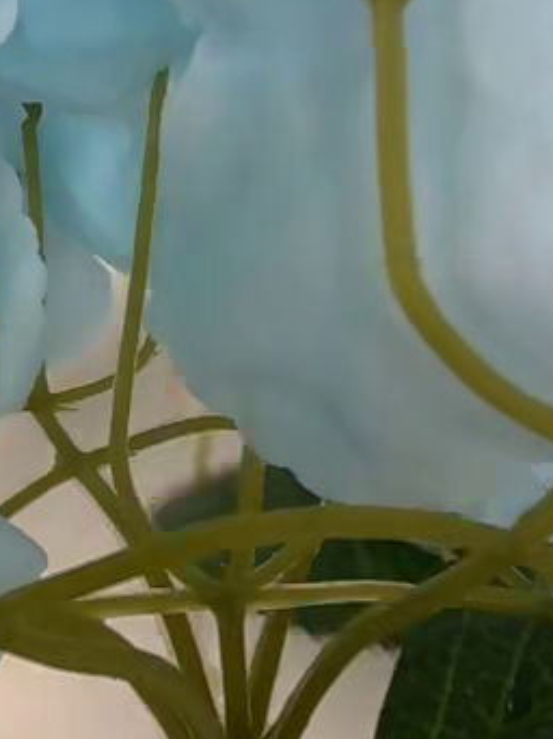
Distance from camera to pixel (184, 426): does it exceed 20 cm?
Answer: Yes
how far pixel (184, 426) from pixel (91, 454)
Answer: 4.0 cm
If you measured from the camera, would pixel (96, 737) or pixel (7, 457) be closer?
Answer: Pixel (96, 737)
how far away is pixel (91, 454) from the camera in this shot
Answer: 30.8 cm
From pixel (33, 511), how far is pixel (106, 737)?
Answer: 8.8 cm
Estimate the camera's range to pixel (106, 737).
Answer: 27.4 cm
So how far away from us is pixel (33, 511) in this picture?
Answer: 31.1 cm
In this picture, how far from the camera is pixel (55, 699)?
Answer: 28.6 cm
